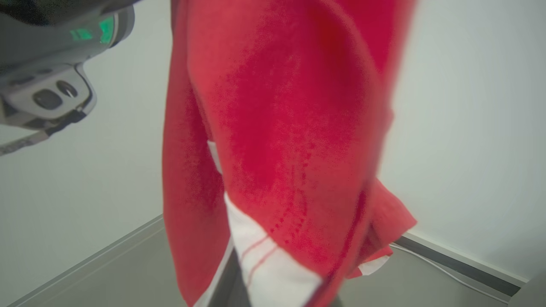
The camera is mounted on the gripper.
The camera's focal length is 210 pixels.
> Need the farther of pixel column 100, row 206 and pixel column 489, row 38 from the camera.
pixel column 100, row 206
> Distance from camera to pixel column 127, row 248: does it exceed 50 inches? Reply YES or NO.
NO
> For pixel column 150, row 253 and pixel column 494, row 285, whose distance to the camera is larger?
pixel column 150, row 253
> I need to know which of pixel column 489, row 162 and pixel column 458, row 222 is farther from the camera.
pixel column 458, row 222
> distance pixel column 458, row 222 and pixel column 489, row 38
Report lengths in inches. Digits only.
16.7
